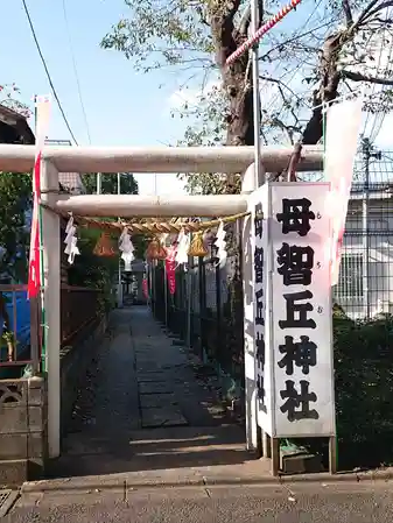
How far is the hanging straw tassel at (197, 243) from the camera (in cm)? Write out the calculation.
Endpoints: (198, 232), (198, 257)
Physical size ~ 31.7 cm
Size in pixels = 257 - 232 = 25 px
Focal length ~ 550 px
Depth = focal length * physical size / size in pixels = 550 * 31.7 / 25 = 697.4 cm
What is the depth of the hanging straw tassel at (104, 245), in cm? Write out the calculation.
Endpoints: (104, 231), (104, 256)
Physical size ~ 31.7 cm
Size in pixels = 256 - 231 = 25 px
Depth = focal length * physical size / size in pixels = 550 * 31.7 / 25 = 697.4 cm
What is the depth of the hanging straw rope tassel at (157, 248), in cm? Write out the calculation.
Endpoints: (156, 237), (156, 259)
Physical size ~ 30.8 cm
Size in pixels = 259 - 237 = 22 px
Depth = focal length * physical size / size in pixels = 550 * 30.8 / 22 = 770.0 cm
